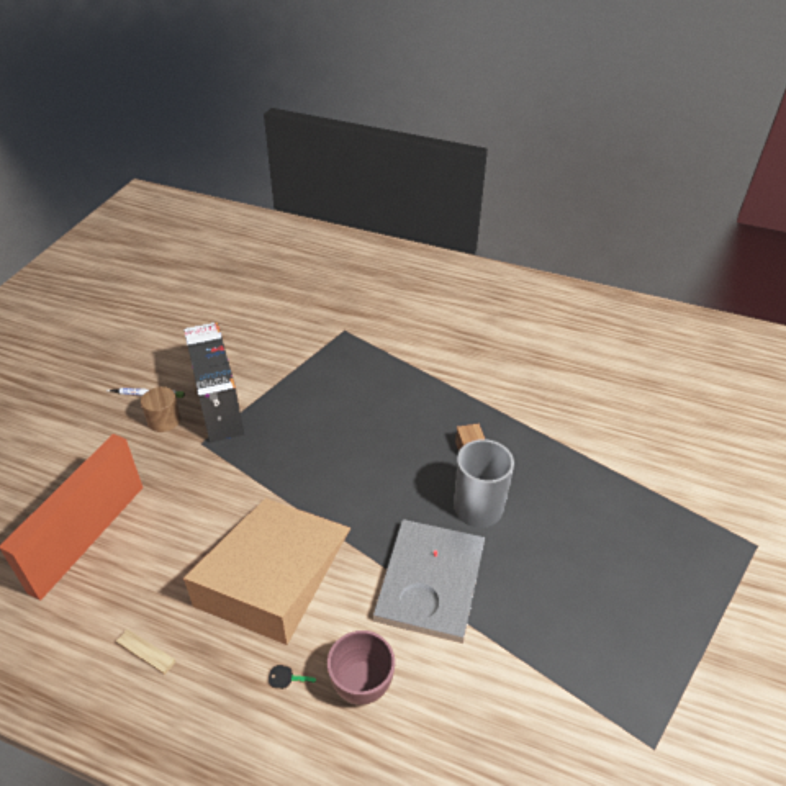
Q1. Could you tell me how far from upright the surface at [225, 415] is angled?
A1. About 0°.

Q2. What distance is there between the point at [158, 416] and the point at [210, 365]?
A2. About 10.2 centimeters.

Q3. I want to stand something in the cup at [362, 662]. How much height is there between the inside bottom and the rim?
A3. About 4.5 centimeters.

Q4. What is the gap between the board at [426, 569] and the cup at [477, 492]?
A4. About 2.1 centimeters.

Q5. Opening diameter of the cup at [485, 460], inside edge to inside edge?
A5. About 5.9 centimeters.

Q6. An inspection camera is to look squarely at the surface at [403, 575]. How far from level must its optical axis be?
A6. About 89°.

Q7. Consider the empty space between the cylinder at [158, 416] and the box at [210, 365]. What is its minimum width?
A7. About 3.1 centimeters.

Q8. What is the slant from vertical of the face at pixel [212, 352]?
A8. About 90°.

